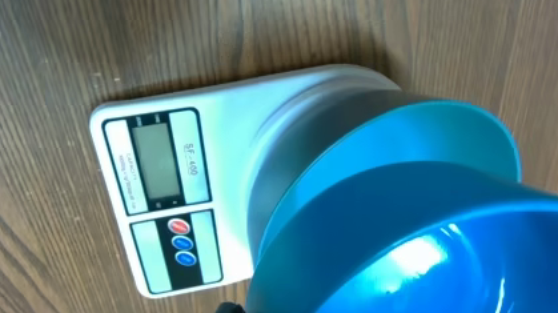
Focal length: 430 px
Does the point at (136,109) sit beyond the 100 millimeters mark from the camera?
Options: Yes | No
Yes
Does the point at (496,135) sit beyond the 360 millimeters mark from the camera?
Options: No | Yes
No
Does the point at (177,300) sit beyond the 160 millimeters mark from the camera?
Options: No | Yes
Yes
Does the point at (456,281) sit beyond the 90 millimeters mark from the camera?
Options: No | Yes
Yes
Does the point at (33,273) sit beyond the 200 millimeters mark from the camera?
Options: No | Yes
Yes
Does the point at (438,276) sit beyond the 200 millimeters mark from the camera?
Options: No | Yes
No
